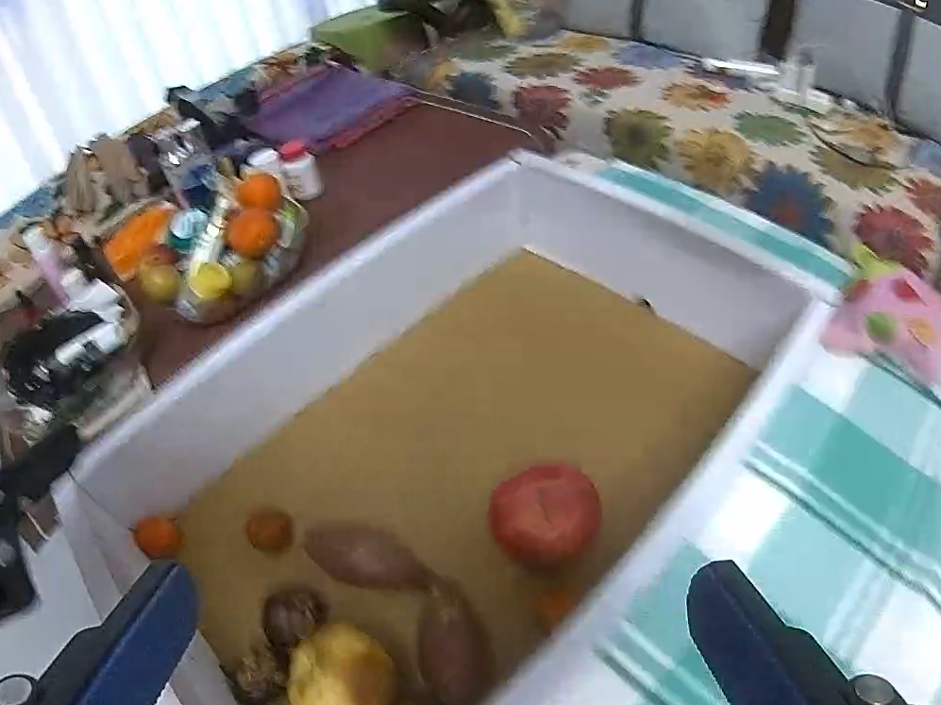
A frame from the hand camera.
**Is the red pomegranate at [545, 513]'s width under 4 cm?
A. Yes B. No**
B

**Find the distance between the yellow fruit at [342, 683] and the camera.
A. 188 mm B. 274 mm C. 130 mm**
B

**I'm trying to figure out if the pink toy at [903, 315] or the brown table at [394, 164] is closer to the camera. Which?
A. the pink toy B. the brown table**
A

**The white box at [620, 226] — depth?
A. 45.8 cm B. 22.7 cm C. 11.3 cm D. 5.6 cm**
A

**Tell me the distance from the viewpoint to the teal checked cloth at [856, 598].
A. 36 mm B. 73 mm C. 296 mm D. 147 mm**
C

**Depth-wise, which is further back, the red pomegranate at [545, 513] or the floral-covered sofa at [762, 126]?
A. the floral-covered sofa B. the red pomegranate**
A

